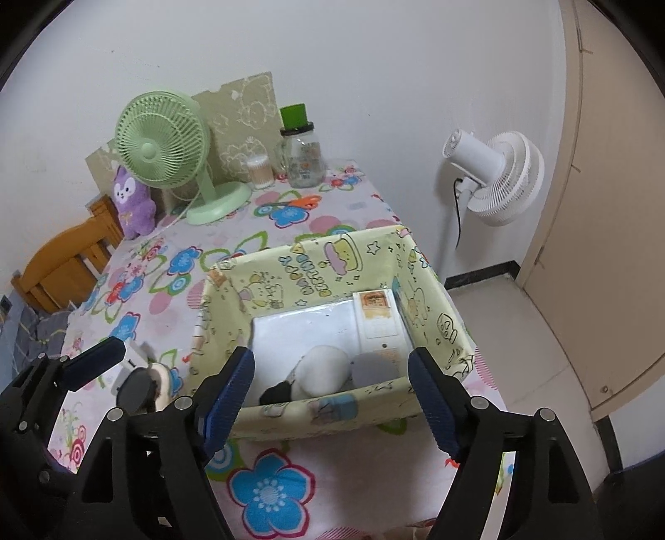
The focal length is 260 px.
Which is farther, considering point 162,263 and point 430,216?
point 430,216

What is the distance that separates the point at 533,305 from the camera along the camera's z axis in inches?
40.81

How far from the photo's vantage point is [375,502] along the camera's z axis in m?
0.156

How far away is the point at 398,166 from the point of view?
26.67 inches

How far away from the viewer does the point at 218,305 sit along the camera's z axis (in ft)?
0.730

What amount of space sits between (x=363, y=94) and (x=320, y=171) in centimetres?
25.6

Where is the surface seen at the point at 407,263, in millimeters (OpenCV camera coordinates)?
(70, -19, 226)

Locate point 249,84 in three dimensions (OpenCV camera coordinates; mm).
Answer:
(-192, -477, 451)

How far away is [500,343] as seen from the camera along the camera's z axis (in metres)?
0.958

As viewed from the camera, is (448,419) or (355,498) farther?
(355,498)

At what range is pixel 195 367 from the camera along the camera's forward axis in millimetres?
163

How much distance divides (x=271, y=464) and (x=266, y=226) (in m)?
0.385

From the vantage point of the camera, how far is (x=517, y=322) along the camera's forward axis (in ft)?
3.283

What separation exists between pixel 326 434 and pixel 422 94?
76.5 centimetres

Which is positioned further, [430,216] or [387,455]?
[430,216]

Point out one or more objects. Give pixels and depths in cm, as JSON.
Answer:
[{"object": "black key fob", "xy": [277, 393], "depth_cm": 22.9}, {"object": "yellow cartoon-print box", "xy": [316, 266], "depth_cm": 25.3}]

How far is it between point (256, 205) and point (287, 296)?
0.329 meters

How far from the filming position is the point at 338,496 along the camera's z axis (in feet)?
0.539
